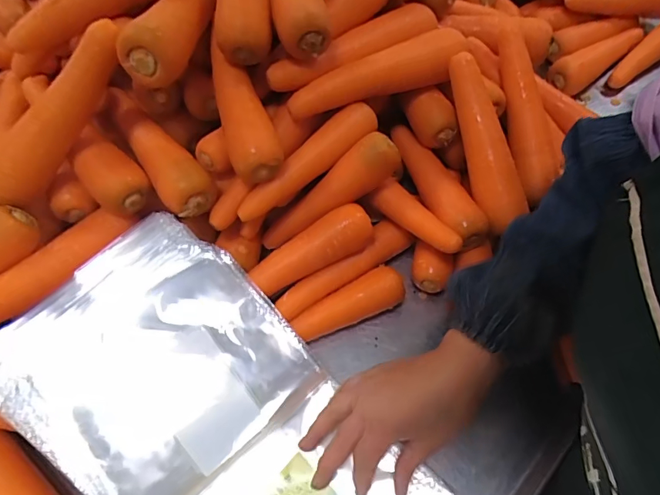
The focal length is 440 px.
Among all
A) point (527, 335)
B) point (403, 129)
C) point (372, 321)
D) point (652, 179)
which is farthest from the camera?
point (403, 129)

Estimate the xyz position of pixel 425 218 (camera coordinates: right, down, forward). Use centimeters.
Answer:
(9.1, -2.7, 41.4)

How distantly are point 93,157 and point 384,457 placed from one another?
365 millimetres

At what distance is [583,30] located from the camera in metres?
0.642

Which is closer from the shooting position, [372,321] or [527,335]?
[527,335]

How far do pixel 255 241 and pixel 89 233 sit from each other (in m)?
0.152

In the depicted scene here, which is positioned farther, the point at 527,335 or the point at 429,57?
the point at 429,57

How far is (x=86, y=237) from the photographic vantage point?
41.0 centimetres

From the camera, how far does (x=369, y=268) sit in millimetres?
452

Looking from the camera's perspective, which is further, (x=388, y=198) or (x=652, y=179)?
(x=388, y=198)

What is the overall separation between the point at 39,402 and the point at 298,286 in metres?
0.222

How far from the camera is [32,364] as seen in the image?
0.351 metres

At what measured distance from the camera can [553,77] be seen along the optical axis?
23.50 inches

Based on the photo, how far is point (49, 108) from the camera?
1.254 ft

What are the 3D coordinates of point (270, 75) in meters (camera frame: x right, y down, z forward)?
(-0.057, -0.165, 0.426)

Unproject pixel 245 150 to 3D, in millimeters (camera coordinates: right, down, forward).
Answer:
(-74, -85, 389)

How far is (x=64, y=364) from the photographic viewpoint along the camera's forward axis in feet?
1.167

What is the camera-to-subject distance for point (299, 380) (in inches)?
15.25

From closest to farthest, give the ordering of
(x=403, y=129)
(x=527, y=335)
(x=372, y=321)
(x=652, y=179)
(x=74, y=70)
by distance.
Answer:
(x=652, y=179) → (x=527, y=335) → (x=74, y=70) → (x=372, y=321) → (x=403, y=129)

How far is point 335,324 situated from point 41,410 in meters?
0.244

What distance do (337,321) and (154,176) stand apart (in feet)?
0.713

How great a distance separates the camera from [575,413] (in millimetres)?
393

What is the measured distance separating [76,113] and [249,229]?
181 mm
